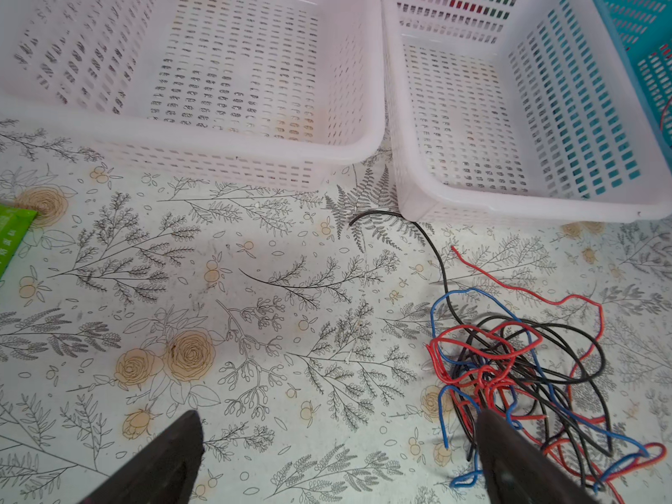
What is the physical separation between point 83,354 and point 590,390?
47.6 cm

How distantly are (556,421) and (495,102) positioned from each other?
1.247ft

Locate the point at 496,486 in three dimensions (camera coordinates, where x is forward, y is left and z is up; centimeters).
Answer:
(7.9, -4.7, -6.4)

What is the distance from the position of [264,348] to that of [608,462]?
0.35 m

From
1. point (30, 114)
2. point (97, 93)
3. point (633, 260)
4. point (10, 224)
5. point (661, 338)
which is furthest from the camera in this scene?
point (633, 260)

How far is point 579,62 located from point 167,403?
21.30 inches

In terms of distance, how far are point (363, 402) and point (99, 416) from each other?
8.08 inches

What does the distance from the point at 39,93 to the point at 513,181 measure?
1.513 feet

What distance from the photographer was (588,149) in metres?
0.31

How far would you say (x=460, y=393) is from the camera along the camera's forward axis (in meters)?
0.25

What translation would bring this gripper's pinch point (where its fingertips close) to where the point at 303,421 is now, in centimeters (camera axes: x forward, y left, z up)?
(14.0, 2.9, -7.8)

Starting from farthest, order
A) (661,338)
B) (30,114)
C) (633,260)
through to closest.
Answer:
(633,260), (661,338), (30,114)

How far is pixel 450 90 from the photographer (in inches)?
15.52

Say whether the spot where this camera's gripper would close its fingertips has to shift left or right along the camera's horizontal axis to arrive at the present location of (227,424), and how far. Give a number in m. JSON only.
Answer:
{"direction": "left", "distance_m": 0.088}

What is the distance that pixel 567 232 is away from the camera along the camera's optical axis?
0.35 meters

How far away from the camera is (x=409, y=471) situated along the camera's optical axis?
0.760 ft

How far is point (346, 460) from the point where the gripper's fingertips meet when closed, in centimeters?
17.3

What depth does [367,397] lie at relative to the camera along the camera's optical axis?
0.25 meters

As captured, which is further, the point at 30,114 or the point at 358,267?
the point at 358,267

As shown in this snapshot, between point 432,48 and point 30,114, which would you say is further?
point 432,48

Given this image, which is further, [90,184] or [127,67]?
[127,67]

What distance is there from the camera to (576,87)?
0.34m

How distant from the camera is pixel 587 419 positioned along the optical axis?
0.27 m

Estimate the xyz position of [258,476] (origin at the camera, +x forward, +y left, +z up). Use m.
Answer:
(0.214, 0.060, -0.164)

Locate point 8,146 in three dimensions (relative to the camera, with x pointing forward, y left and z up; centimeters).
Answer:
(27.0, 30.0, 9.1)

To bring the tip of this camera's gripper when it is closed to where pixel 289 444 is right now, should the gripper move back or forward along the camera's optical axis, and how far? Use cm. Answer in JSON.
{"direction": "forward", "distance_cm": 13.3}

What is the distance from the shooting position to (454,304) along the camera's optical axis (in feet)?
0.96
